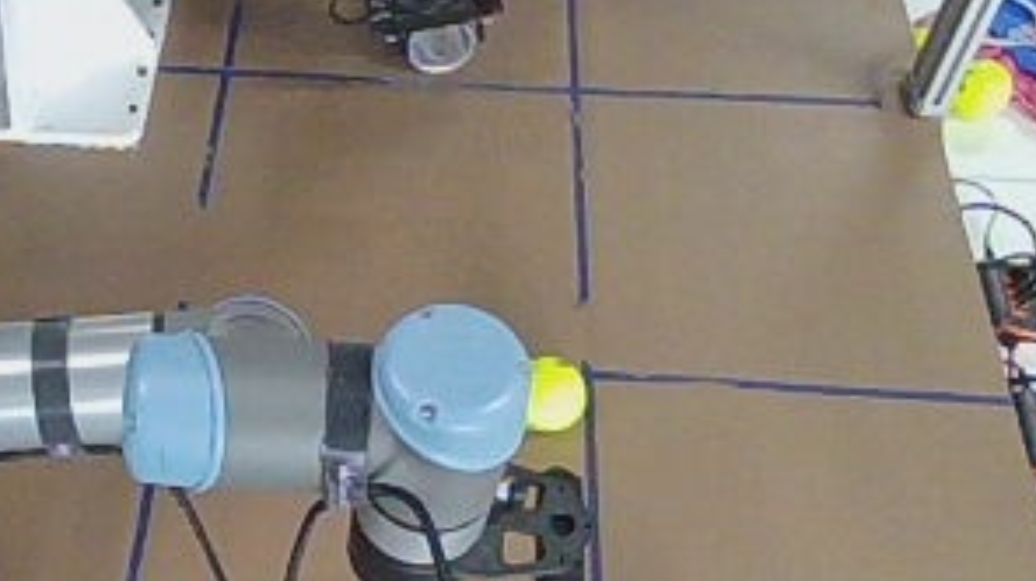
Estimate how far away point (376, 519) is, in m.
0.693
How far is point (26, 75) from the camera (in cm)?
139.4
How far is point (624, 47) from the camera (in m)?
1.502
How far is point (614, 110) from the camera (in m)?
1.446
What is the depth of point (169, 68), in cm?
147.3
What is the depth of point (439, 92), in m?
1.460
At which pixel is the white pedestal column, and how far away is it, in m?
(26, 40), 1.368 m
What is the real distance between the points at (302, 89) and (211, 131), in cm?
12.1
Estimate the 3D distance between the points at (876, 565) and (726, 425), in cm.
18.0
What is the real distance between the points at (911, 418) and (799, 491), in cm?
14.6
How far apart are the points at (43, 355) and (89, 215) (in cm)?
65.5
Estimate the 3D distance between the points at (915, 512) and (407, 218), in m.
0.566
